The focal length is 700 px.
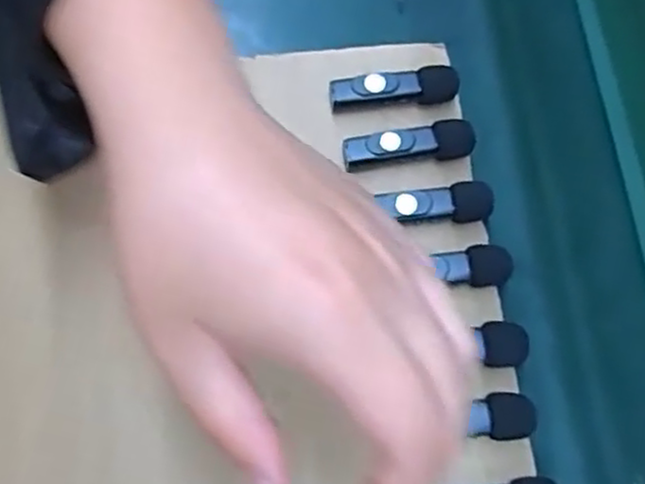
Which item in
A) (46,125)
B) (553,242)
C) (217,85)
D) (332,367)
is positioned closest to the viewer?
(332,367)

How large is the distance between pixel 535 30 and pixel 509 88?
43 millimetres

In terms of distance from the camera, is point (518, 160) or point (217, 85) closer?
point (217, 85)

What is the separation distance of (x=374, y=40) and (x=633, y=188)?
0.155m

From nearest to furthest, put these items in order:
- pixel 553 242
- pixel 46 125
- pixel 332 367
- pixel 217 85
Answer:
pixel 332 367, pixel 217 85, pixel 46 125, pixel 553 242

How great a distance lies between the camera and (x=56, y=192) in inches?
13.68

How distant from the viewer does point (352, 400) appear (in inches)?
7.04

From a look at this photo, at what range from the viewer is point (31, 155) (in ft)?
0.809

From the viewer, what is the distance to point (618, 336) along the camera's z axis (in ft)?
1.149

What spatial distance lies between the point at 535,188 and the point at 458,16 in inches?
4.01

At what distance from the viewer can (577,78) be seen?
15.62 inches

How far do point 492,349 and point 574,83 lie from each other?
0.160 m

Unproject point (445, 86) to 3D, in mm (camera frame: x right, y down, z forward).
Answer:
(63, -80, 365)

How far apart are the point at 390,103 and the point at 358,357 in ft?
0.706

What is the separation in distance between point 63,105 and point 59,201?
0.110 m

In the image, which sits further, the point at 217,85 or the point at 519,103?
the point at 519,103

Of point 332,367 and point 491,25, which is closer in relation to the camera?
point 332,367

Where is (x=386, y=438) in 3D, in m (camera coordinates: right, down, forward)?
(0.015, 0.049, 0.182)

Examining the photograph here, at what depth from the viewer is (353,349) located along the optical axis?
17.6 cm

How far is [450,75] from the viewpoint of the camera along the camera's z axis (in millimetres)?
364

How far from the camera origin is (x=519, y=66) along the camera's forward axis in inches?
15.15

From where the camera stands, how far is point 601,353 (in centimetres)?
34.6

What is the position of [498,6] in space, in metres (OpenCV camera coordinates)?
(0.096, -0.129, 0.388)
